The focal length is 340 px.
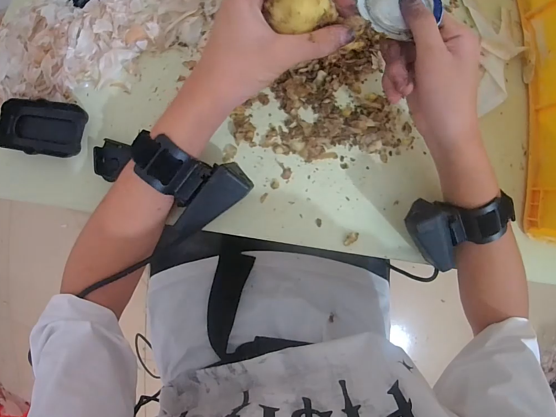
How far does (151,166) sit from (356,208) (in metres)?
0.186

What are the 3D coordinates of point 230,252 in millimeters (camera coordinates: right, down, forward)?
(-65, 59, 460)

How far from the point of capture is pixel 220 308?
0.406 m

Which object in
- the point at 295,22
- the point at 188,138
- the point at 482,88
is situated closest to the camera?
the point at 295,22

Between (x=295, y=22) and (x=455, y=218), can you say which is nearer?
(x=295, y=22)

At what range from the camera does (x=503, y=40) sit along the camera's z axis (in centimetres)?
31.0

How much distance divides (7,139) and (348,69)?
354 mm

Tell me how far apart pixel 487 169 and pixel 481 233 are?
0.189ft

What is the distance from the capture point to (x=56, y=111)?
0.877ft

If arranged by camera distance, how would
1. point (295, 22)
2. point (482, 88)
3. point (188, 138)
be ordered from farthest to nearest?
point (482, 88) → point (188, 138) → point (295, 22)

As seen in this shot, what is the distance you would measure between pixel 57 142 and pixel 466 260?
408 millimetres

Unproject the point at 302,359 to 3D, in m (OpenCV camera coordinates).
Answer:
(0.027, 0.166, 0.350)

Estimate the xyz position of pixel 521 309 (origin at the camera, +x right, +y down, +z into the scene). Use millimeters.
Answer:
(253, 98, 273)

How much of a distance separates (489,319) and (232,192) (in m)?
0.281

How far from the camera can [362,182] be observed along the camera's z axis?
0.314m

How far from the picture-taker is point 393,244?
317mm

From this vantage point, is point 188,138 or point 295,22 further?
point 188,138

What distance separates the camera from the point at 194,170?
257 mm

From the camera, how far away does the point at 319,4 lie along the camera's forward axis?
0.631 ft

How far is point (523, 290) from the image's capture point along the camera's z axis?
0.891ft

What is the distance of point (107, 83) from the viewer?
29.0cm

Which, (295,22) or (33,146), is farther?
(33,146)

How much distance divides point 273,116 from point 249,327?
0.805 feet
